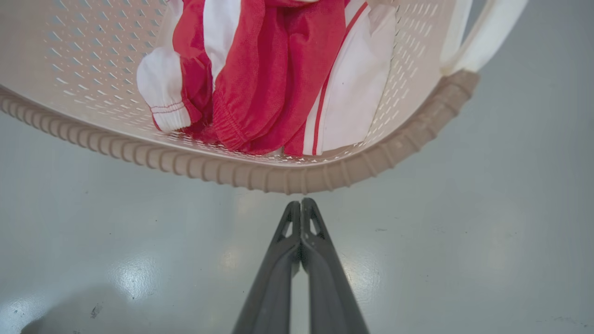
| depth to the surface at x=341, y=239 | 231 mm |
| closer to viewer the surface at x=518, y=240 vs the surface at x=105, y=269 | the surface at x=518, y=240 |
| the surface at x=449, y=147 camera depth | 215 mm |
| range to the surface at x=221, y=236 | 238 mm |
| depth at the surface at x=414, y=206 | 219 mm |
